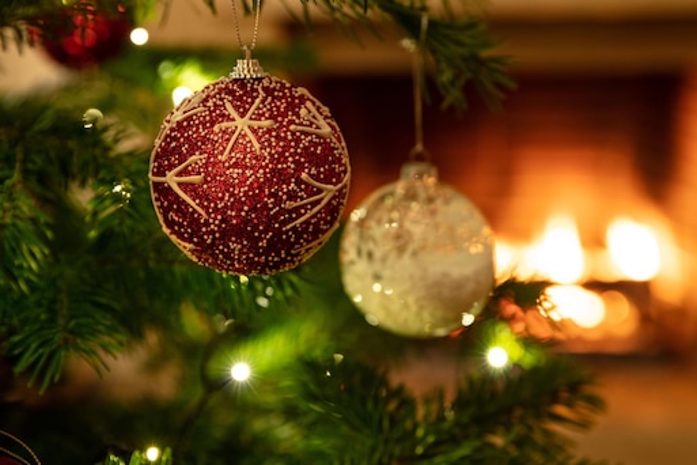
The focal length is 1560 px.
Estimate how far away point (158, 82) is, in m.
0.969
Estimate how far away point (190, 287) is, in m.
0.771
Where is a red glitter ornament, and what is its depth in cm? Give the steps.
Location: (250, 174)
Edges: (237, 272), (256, 63)
Apparent size = √((256 - 237)² + (272 - 63)²) = 210 px
Actual size ≈ 9.1 cm
Distance from the camera = focal length · actual size / apparent size = 1560 · 9.1 / 210 = 67.6 cm
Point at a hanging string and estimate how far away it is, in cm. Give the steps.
Location: (419, 91)
Edges: (417, 158), (423, 14)
Apparent size = √((423 - 417)² + (158 - 14)²) = 144 px
Actual size ≈ 7.8 cm
Distance from the camera = focal length · actual size / apparent size = 1560 · 7.8 / 144 = 84.5 cm
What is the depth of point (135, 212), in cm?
74.4
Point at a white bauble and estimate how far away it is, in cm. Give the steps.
Location: (417, 256)
Edges: (404, 165), (430, 336)
Apparent size = √((430 - 404)² + (336 - 165)²) = 173 px
Actual size ≈ 9.0 cm
Distance from the camera = focal length · actual size / apparent size = 1560 · 9.0 / 173 = 81.2 cm
